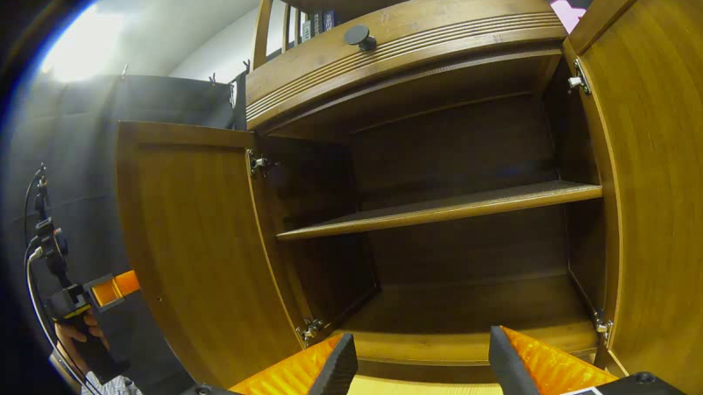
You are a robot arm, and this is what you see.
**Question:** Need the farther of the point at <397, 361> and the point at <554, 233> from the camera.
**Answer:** point at <554, 233>

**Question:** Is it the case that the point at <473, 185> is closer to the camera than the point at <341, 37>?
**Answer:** No

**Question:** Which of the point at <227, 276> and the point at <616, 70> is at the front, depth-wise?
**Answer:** point at <616, 70>

